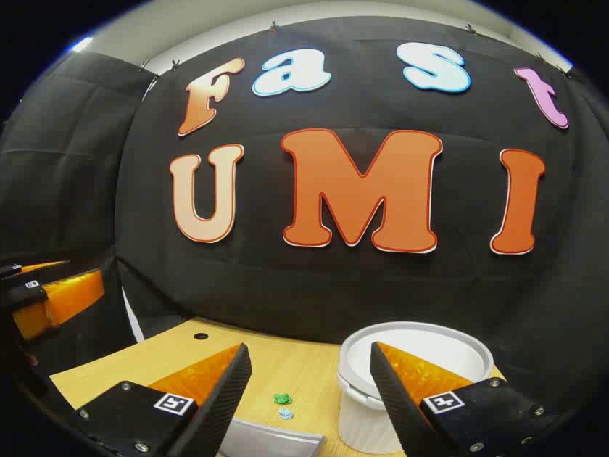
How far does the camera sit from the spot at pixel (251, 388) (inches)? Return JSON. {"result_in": 14.0}
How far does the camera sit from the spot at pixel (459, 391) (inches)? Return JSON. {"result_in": 2.2}
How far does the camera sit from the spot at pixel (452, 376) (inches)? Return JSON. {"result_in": 3.0}
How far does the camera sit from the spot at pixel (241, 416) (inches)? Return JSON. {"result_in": 10.6}
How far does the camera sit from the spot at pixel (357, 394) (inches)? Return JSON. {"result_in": 6.8}
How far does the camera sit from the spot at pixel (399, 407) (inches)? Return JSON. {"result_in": 2.6}
